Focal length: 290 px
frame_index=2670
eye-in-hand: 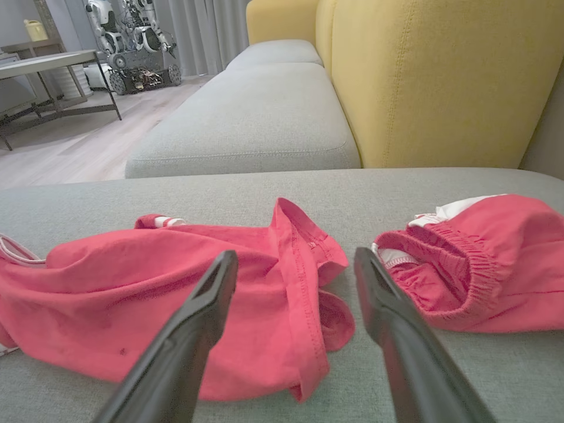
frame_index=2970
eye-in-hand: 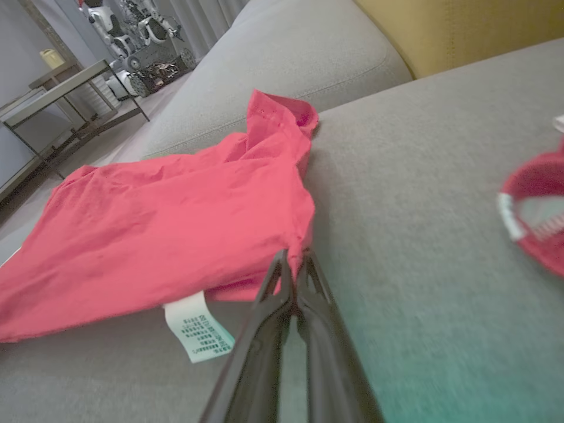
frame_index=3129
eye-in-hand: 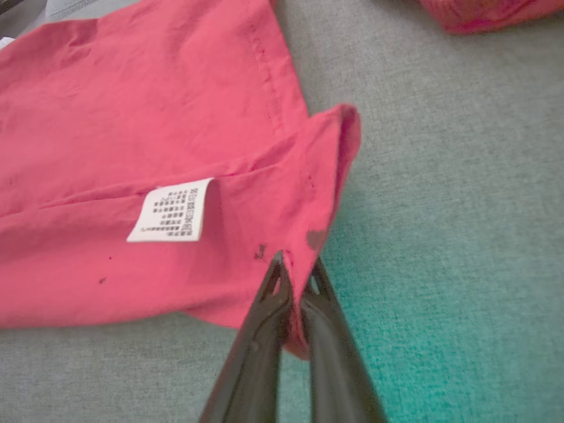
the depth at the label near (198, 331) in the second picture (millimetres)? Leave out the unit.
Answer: 123
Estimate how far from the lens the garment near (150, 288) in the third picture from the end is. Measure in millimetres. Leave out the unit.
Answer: 197
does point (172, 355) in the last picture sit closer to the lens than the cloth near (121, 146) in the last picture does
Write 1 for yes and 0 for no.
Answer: 1
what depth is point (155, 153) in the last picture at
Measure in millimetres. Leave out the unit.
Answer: 159
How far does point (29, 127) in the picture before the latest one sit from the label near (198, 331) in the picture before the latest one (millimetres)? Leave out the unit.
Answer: 2821
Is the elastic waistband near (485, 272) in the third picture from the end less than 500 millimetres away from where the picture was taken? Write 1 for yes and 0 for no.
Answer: 1
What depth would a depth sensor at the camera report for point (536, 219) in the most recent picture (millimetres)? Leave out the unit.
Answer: 103
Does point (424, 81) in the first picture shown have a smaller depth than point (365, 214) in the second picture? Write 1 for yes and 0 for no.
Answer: 0
